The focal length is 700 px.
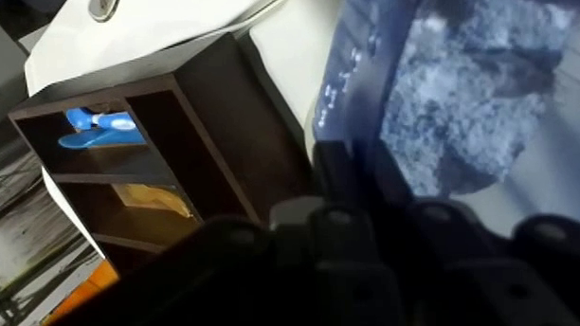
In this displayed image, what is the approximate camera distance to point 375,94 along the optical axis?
6.22 inches

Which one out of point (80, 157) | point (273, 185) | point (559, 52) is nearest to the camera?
point (559, 52)

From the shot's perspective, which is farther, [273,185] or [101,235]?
[101,235]

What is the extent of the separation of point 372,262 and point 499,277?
0.060 ft

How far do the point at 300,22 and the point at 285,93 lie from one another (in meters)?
0.061

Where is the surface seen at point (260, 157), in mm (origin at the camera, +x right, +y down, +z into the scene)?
(-19, -4, 432)

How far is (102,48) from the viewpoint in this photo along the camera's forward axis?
63.3 cm

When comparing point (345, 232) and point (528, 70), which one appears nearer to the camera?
point (345, 232)

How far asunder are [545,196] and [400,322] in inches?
3.10

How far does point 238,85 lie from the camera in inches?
16.66

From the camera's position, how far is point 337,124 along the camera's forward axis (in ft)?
0.590

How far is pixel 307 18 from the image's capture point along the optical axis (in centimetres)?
37.0

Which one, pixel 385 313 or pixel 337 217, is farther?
pixel 337 217

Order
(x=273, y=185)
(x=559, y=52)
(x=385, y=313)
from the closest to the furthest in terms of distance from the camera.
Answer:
(x=385, y=313) < (x=559, y=52) < (x=273, y=185)

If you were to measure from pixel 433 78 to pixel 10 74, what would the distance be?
1.880 meters

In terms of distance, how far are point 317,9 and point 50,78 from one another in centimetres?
54.4

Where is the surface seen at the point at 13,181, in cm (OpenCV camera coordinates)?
(-96.6, 6.6, 237.3)

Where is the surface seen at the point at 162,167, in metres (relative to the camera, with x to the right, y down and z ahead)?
(-0.088, 0.003, 0.474)

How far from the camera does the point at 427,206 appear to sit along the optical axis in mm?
135

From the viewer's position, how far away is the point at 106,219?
2.178 ft

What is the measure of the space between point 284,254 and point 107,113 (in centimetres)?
42.4

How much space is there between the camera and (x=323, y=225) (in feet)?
0.418

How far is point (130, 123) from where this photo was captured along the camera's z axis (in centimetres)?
49.9
